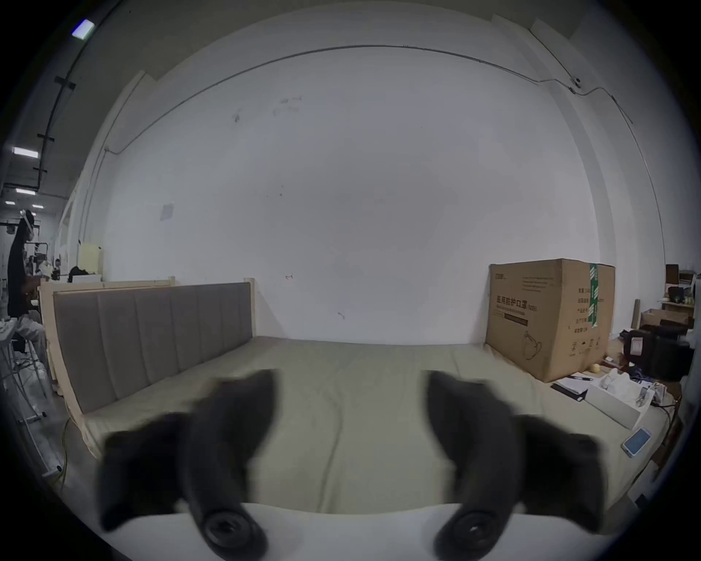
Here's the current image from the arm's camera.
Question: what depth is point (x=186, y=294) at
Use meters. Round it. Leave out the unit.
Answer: 0.67

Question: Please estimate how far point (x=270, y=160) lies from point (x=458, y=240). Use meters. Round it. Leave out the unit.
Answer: 1.30

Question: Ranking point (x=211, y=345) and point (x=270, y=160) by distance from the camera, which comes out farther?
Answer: point (x=270, y=160)

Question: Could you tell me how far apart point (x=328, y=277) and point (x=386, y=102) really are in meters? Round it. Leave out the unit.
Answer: 1.28

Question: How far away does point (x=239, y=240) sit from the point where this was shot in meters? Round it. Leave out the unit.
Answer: 1.24

